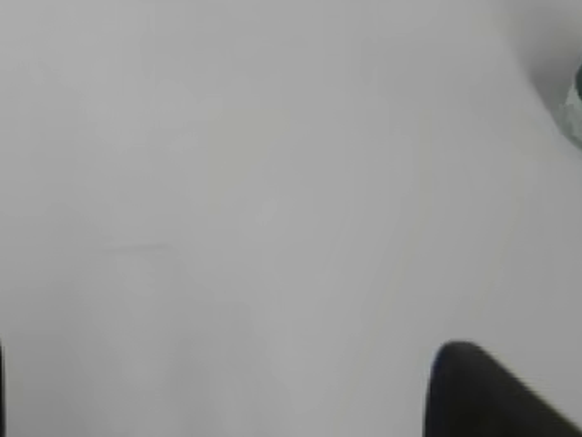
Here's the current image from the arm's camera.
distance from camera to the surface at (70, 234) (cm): 39.4
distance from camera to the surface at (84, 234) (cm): 39.5
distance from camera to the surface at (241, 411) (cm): 35.1
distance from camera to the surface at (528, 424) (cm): 9.8
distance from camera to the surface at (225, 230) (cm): 40.4
